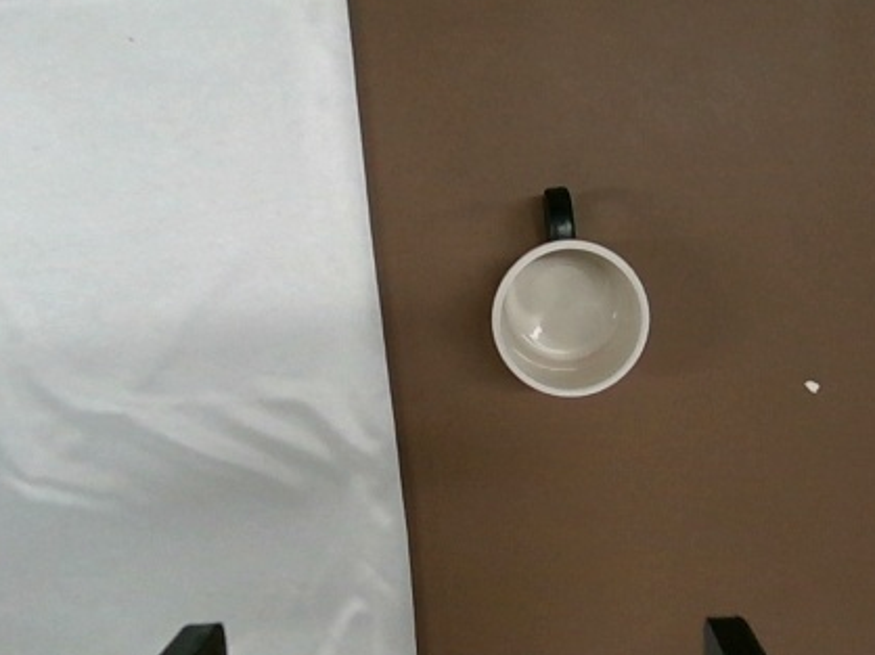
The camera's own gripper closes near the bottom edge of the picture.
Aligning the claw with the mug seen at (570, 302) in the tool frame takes 5 cm to the right and 4 cm up.
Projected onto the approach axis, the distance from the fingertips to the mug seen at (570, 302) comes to 41 cm.
